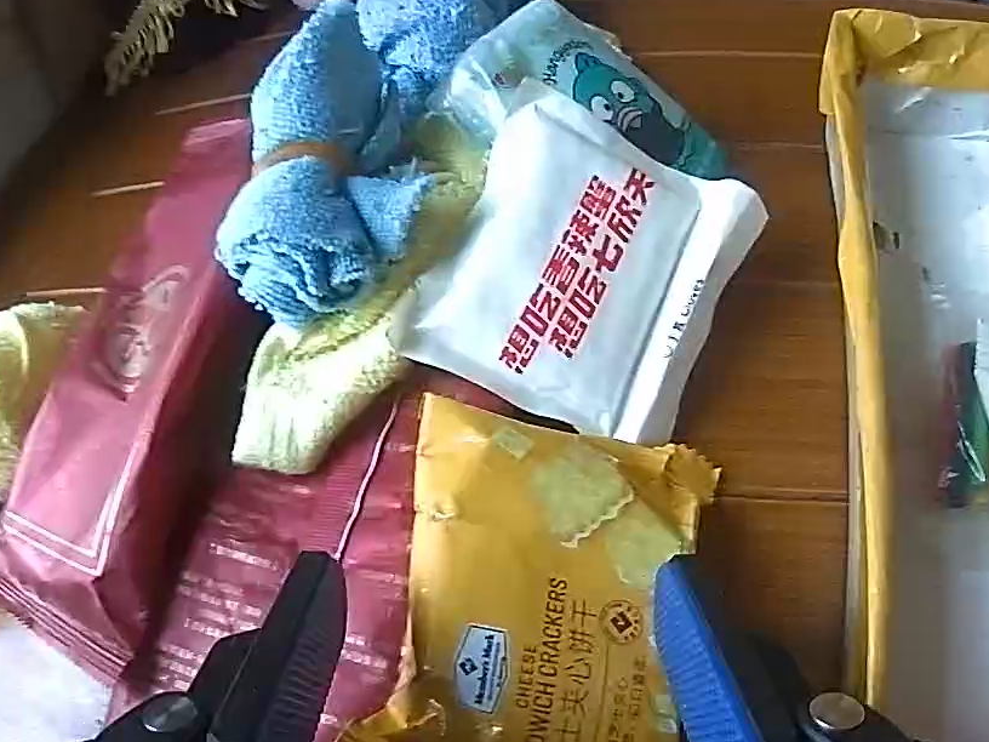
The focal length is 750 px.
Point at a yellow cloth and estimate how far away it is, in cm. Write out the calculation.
Pixel: (321, 375)
Opposite edges: (251, 465), (482, 153)
Span in pixels = √((482 - 251)² + (465 - 153)²) = 388 px
True span ≈ 9.3 cm
Depth = focal length × true span / span in pixels = 750 × 9.3 / 388 = 18.0 cm
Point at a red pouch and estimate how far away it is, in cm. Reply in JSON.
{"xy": [112, 457], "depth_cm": 16.4}
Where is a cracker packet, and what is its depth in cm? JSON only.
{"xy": [543, 534], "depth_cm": 13.0}
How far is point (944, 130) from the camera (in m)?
0.20
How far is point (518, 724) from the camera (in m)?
0.11
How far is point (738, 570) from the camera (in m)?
0.15
